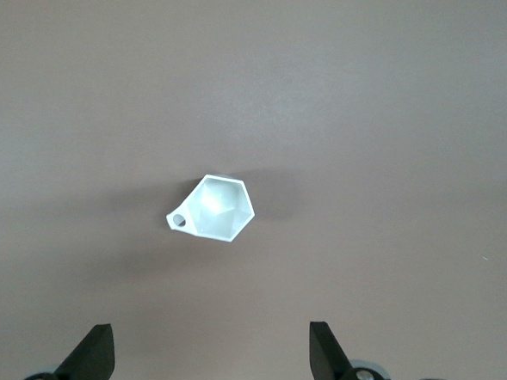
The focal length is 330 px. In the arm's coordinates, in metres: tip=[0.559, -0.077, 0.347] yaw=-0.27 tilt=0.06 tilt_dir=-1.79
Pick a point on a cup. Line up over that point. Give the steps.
Cup: pixel (221, 209)
Spot straight below the gripper: (223, 211)
Offset right in the image ≈ -0.003 m
Offset up in the image ≈ 0.002 m
Image right, in the arm's axes = (cos(yaw), sin(yaw)) = (cos(-0.27), sin(-0.27)) = (0.964, -0.267)
Image up, in the arm's axes = (-sin(yaw), cos(yaw)) = (0.267, 0.964)
Move = offset right × image right + offset up × image up = -0.003 × (0.964, -0.267) + 0.002 × (0.267, 0.964) = (-0.002, 0.003) m
Target = tip + move = (0.559, -0.077) + (-0.002, 0.003) = (0.557, -0.074) m
Length of the move = √((-0.002)² + 0.003²) = 0.004 m
Already lined up (within 0.02 m)? 0.004 < 0.02, so yes
